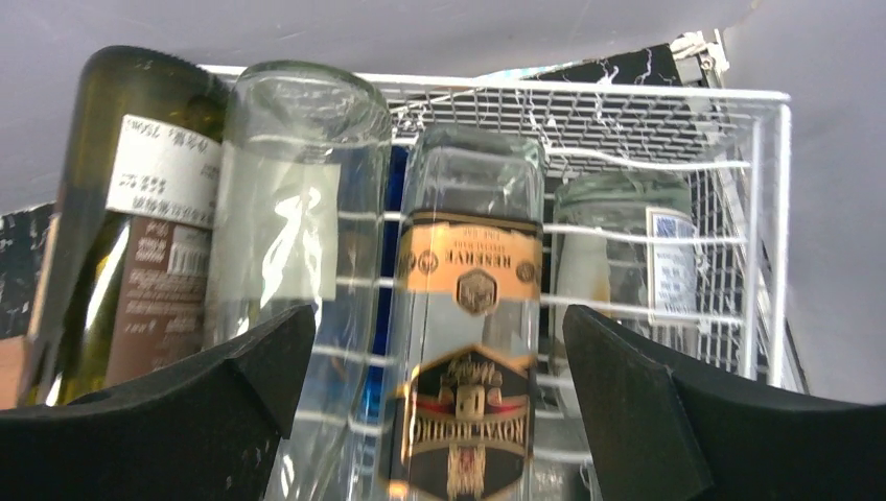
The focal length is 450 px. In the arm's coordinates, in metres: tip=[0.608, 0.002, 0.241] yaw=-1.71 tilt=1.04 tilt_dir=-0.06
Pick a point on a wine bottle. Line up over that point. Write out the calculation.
Wine bottle: at (115, 326)
Spot straight below the gripper: (450, 316)
Offset right in the picture ≈ -0.153 m
Offset up in the picture ≈ -0.003 m
Picture right, in the arm's axes = (cos(yaw), sin(yaw)) = (cos(-1.71), sin(-1.71)) = (-0.139, -0.990)
Picture up, in the arm's axes = (-sin(yaw), cos(yaw)) = (0.990, -0.139)
Move = offset right * picture right + offset up * picture up = -0.153 * (-0.139, -0.990) + (-0.003) * (0.990, -0.139) = (0.018, 0.152) m
Goal = tip + move = (0.608, 0.002) + (0.018, 0.152) = (0.626, 0.154) m
Distance to move = sqrt(0.018^2 + 0.152^2) = 0.153 m
Lined up to begin with (within 0.02 m)? 0.153 >= 0.02, so no
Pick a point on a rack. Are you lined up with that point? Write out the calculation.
Rack: at (705, 133)
Spot straight below the gripper: (450, 316)
Offset right in the picture ≈ 0.174 m
Offset up in the picture ≈ 0.135 m
Picture right, in the arm's axes = (cos(yaw), sin(yaw)) = (cos(-1.71), sin(-1.71)) = (-0.139, -0.990)
Picture up, in the arm's axes = (-sin(yaw), cos(yaw)) = (0.990, -0.139)
Move = offset right * picture right + offset up * picture up = 0.174 * (-0.139, -0.990) + 0.135 * (0.990, -0.139) = (0.109, -0.191) m
Goal = tip + move = (0.608, 0.002) + (0.109, -0.191) = (0.717, -0.189) m
Distance to move = sqrt(0.109^2 + (-0.191)^2) = 0.220 m
Lined up (within 0.02 m)? 0.220 >= 0.02, so no
